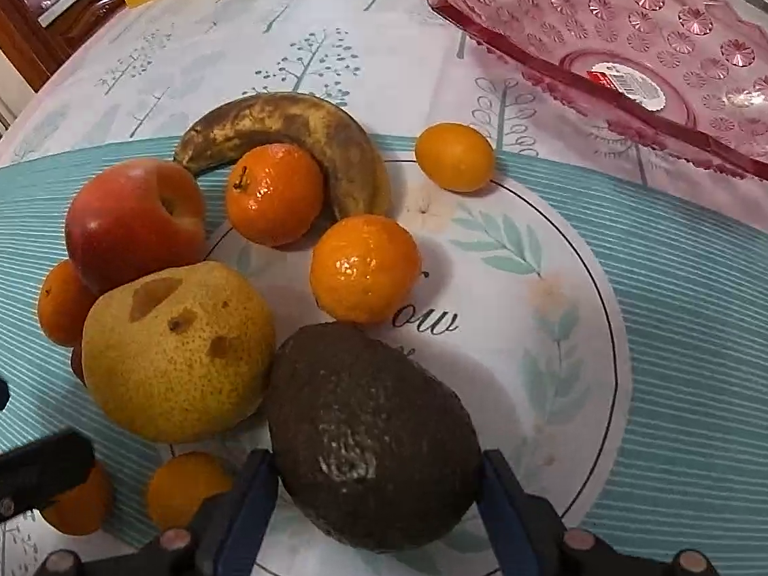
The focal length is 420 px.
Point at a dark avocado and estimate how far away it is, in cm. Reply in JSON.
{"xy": [370, 435], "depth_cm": 10.2}
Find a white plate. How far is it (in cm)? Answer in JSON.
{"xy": [571, 315], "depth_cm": 15.5}
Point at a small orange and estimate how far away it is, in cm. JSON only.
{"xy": [455, 155], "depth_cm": 15.9}
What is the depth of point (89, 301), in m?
0.160
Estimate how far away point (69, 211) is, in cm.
13.9
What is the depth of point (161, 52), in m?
0.290
